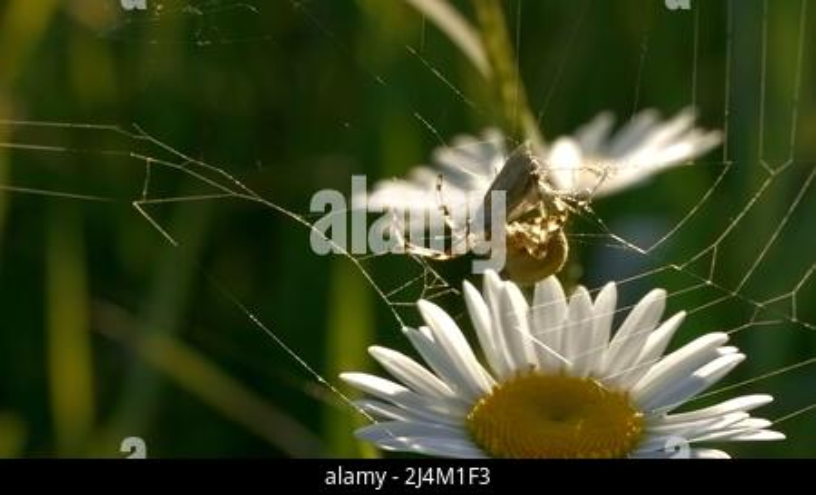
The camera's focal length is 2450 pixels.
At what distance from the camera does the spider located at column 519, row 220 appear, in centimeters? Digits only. 29.1
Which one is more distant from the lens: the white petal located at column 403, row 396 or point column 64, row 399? point column 64, row 399
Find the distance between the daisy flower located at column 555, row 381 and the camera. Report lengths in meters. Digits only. 0.287
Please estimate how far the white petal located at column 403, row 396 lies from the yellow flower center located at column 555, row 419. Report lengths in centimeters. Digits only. 2.3
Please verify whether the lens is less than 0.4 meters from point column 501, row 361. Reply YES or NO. YES
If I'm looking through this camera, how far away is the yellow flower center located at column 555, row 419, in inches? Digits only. 11.1
